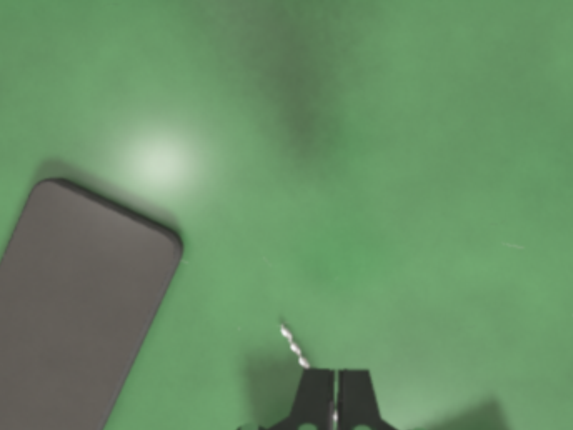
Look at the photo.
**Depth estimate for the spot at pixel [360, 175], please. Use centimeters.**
20.6

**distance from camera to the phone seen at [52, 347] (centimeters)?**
23.1

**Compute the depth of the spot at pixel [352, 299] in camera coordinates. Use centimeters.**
21.6

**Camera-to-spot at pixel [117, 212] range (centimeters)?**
21.6

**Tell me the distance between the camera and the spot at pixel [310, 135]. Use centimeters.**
20.6

